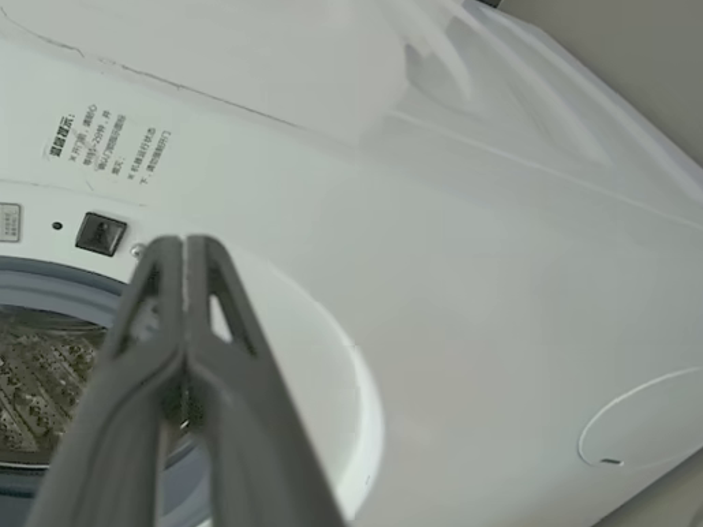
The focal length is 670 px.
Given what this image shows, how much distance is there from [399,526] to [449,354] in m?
0.199

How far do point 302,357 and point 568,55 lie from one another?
1.796ft

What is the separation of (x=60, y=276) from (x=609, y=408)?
36.3 centimetres

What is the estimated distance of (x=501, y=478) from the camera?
0.531 meters

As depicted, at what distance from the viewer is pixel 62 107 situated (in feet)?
0.855

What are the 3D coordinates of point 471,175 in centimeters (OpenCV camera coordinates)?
(5.7, -4.4, 35.8)

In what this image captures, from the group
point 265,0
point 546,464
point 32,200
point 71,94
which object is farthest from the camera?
point 546,464

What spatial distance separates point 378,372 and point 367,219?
11.6 centimetres

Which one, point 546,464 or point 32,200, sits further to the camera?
point 546,464

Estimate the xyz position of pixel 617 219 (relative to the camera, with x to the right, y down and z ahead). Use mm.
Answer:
(141, -25, 412)

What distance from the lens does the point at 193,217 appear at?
313mm

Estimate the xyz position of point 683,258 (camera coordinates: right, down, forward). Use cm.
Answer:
(17.6, -0.4, 42.2)

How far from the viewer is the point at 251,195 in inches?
12.34

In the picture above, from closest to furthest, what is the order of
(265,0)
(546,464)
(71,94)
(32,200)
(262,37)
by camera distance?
(71,94) → (32,200) → (262,37) → (265,0) → (546,464)

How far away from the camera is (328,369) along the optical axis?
0.440 m

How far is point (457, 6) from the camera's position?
30.14 inches

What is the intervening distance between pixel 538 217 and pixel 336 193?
0.353 ft

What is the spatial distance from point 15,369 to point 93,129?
1.985 feet

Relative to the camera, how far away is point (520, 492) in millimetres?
550

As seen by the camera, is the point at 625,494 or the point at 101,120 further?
the point at 625,494

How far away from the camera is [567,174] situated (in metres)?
0.437

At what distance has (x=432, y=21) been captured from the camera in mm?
626

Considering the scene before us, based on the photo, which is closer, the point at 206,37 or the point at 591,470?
the point at 206,37
